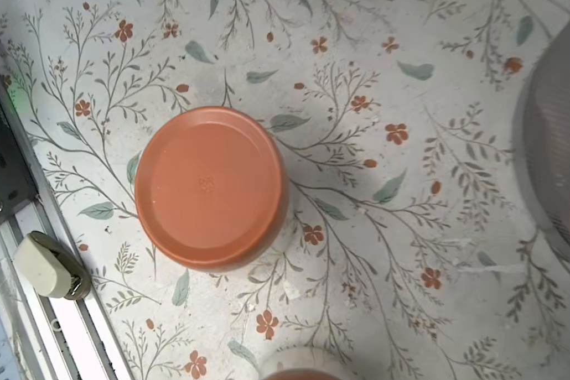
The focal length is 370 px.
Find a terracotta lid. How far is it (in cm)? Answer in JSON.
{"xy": [211, 180], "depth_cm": 19.5}
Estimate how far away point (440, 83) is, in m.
0.288
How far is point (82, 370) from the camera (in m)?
0.314
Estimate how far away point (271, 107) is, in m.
0.311
